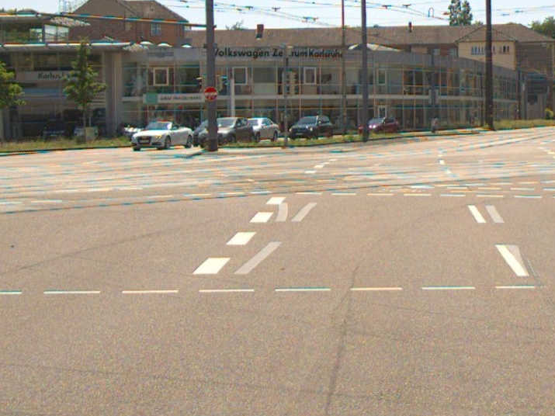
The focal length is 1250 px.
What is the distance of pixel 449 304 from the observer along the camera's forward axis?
1066cm

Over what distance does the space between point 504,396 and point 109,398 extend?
2.20 meters

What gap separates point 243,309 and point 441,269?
332 centimetres

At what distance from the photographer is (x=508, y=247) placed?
603 inches

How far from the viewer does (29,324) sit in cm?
991

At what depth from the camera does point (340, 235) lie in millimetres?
16903

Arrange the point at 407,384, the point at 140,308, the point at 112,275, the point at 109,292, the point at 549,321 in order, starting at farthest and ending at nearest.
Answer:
the point at 112,275 > the point at 109,292 > the point at 140,308 > the point at 549,321 > the point at 407,384

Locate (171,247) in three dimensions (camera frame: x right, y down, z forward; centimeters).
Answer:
(-129, 45, 1551)

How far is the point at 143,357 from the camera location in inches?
334

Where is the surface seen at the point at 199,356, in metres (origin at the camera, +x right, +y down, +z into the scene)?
(-0.51, 0.93, 8.36)

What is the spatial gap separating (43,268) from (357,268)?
3335mm

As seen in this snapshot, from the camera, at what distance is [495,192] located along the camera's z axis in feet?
79.2

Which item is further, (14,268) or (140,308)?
(14,268)

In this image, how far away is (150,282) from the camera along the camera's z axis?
40.6 ft

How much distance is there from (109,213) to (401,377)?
517 inches

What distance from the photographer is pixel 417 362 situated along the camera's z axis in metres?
8.06

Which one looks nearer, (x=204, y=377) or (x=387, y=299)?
(x=204, y=377)

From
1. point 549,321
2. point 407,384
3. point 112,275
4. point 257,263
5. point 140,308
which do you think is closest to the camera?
point 407,384

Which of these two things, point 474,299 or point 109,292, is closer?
point 474,299

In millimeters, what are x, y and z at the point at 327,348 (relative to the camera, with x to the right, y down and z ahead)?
(348, 912, 8668)

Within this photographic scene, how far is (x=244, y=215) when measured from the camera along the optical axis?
64.7 feet

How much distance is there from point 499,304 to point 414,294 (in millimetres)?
956

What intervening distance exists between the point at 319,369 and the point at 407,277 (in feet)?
15.6
